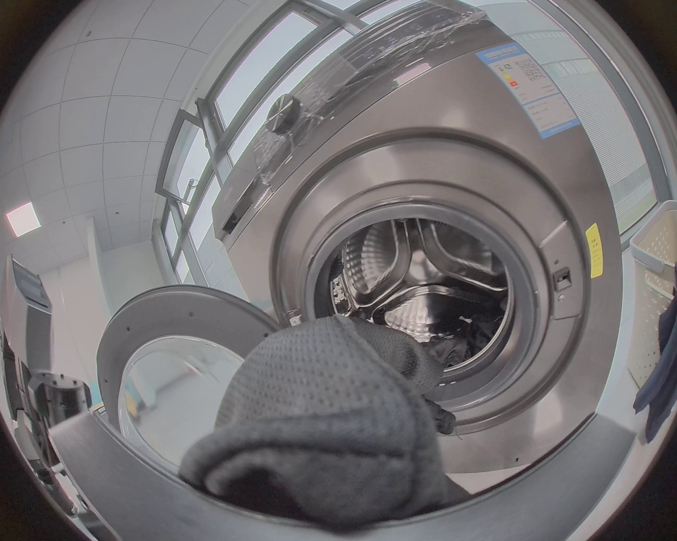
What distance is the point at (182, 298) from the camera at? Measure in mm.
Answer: 237
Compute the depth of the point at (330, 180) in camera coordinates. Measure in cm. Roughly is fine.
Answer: 21
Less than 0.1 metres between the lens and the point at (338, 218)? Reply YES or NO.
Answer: NO
